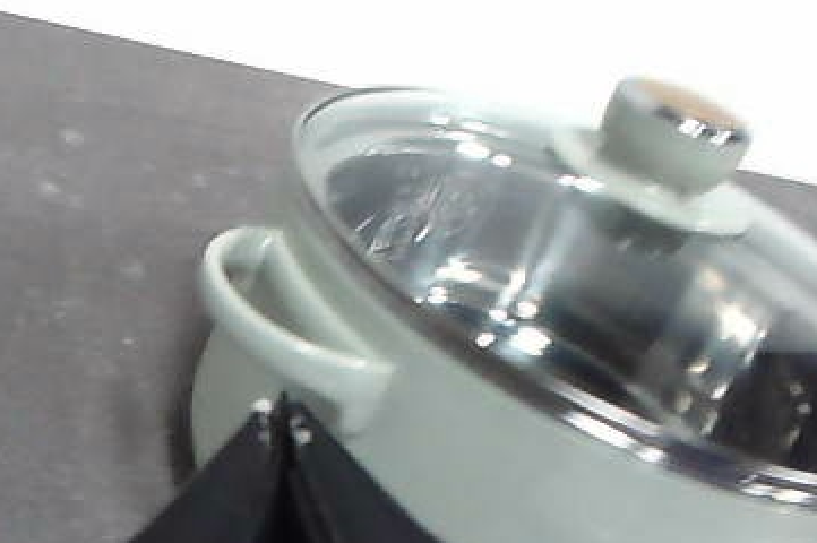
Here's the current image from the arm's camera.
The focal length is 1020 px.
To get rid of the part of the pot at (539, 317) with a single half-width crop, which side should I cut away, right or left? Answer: Right.
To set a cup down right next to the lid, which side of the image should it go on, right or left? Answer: Right.
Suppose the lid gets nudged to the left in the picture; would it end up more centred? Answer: Yes.
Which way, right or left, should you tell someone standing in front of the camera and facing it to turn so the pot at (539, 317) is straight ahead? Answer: Left.
